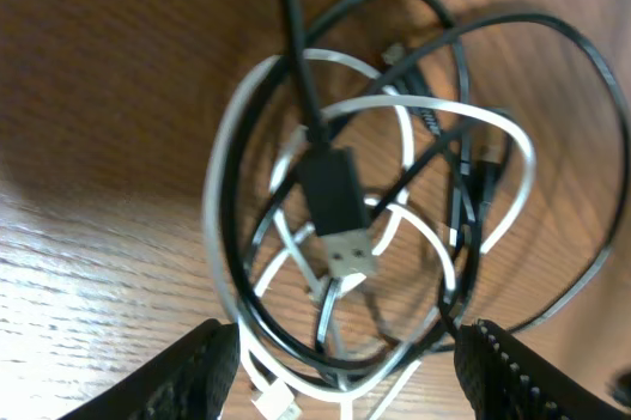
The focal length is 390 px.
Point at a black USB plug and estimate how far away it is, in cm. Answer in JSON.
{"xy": [327, 174], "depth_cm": 10.0}
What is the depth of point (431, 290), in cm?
20.5
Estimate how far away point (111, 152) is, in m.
0.100
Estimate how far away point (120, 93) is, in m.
0.097
